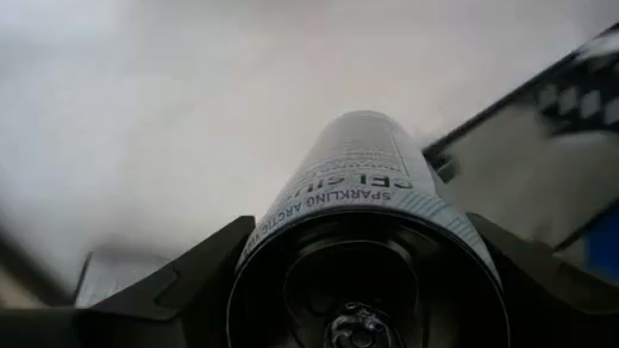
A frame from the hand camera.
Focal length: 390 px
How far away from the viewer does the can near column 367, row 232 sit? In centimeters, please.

6.9

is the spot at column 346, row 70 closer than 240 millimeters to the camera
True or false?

False.

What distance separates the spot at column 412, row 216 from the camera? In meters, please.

0.068

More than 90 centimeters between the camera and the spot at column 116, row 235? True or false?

False.

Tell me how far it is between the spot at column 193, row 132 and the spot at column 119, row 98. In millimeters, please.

74

